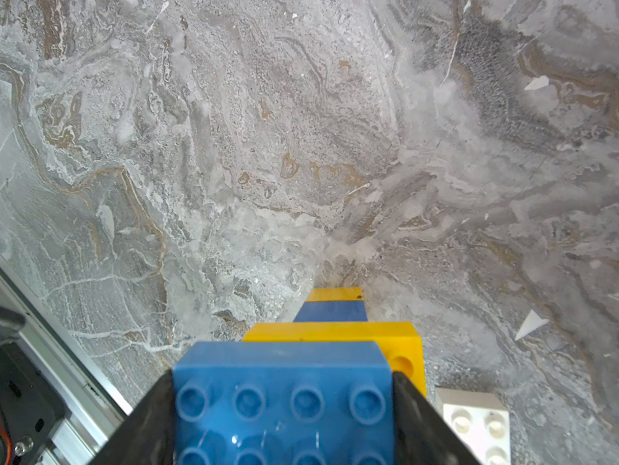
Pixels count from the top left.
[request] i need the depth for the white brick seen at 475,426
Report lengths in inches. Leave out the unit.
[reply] 7.0
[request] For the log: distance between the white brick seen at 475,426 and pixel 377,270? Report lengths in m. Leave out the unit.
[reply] 0.090
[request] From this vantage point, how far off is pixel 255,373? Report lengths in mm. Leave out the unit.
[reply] 85
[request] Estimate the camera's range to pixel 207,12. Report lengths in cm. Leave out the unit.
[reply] 22.5
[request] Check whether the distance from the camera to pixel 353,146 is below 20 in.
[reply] yes
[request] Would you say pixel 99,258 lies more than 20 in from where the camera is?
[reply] no
